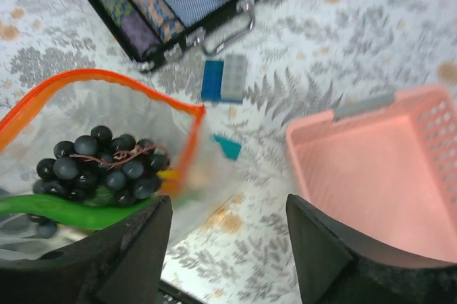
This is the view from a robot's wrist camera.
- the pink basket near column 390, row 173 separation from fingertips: 35.9 centimetres
